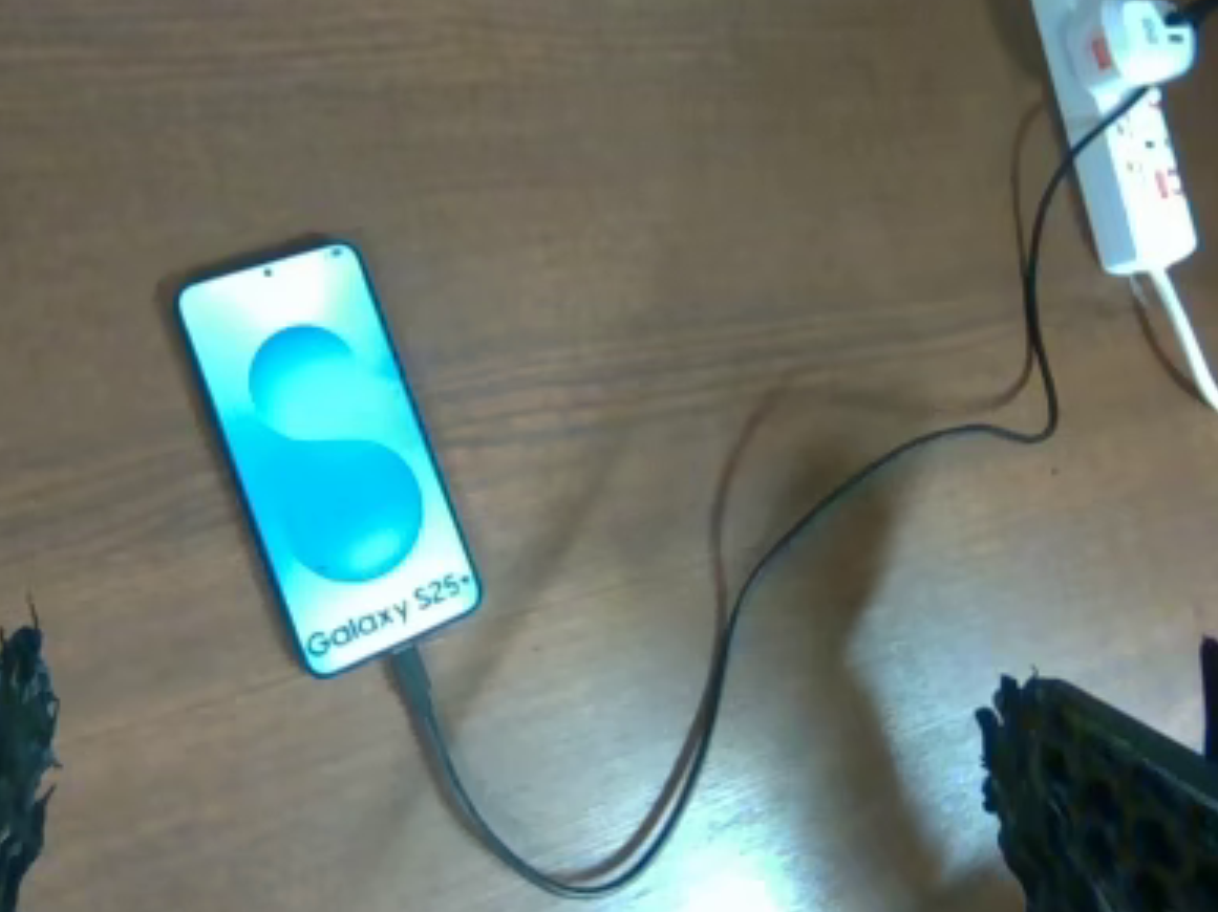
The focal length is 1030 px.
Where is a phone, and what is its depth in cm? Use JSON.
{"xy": [281, 319], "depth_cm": 39.7}
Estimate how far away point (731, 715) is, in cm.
45.7
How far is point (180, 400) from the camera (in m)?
0.386
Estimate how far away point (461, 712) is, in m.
0.409
